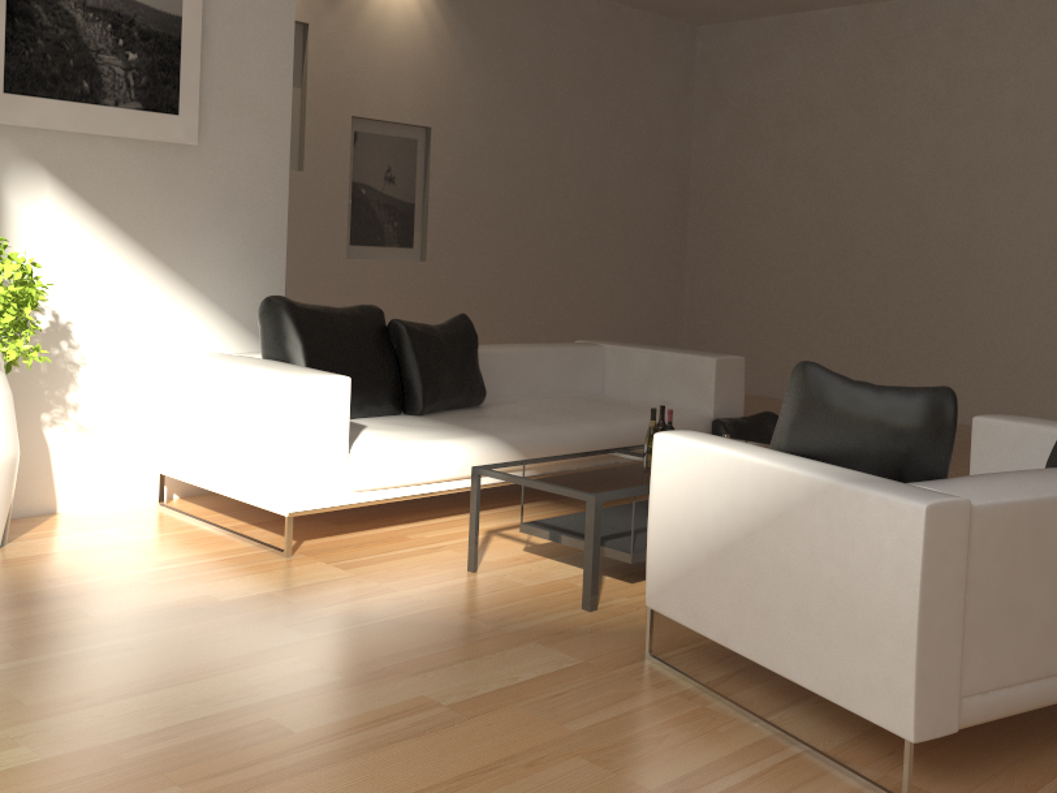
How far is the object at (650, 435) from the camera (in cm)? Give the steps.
Endpoints: (655, 407), (645, 470)
Actual size ≈ 26.5 cm
Size in pixels = √((655 − 645)² + (470 − 407)²) = 64 px
Focal length ≈ 1150 px
Distance = focal length × actual size / size in pixels = 1150 × 26.5 / 64 = 476.2 cm
